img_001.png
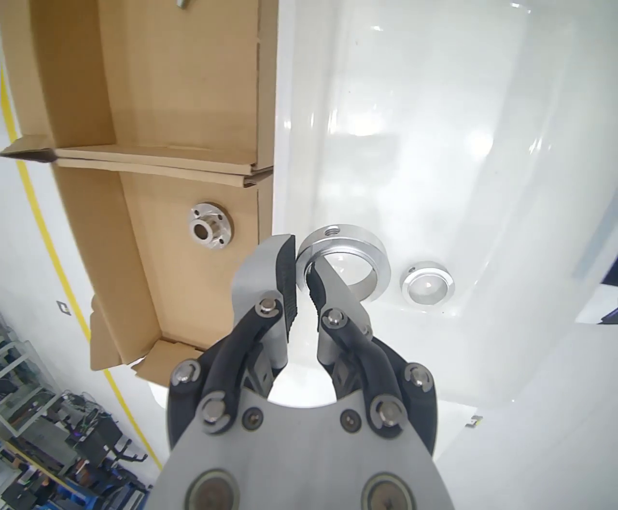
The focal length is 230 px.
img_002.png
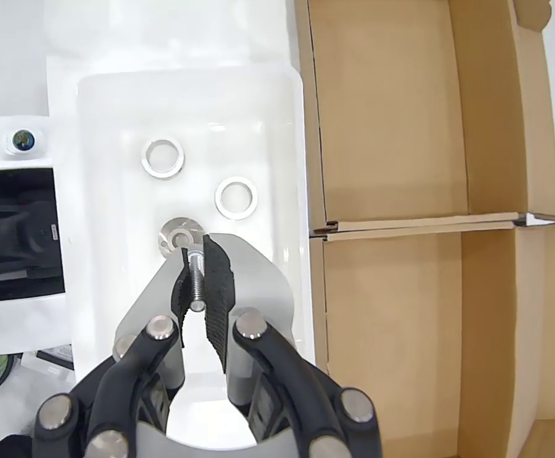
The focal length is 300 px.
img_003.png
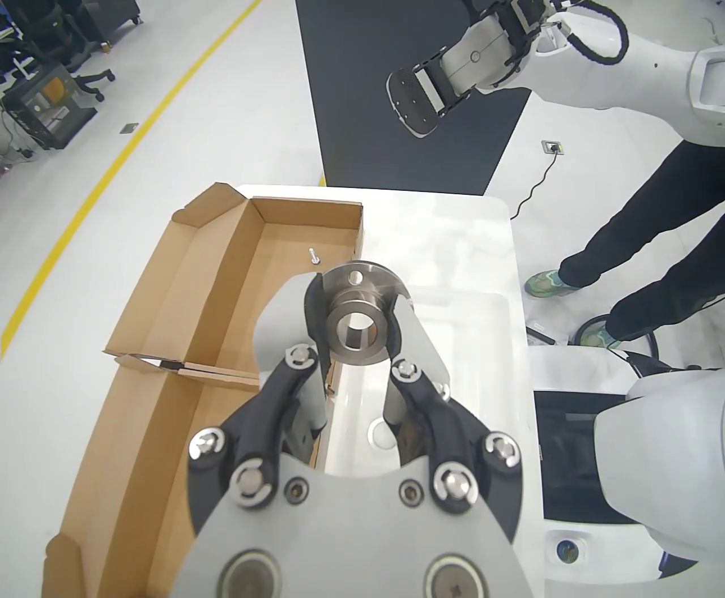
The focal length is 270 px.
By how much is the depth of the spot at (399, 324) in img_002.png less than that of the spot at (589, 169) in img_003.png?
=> 1146 millimetres
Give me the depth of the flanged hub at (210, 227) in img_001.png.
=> 248 millimetres
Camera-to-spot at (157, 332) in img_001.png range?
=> 386 millimetres
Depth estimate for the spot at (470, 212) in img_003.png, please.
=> 537 millimetres
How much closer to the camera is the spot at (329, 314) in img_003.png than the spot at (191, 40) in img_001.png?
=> 65 millimetres
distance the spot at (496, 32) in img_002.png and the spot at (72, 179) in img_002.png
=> 519 millimetres
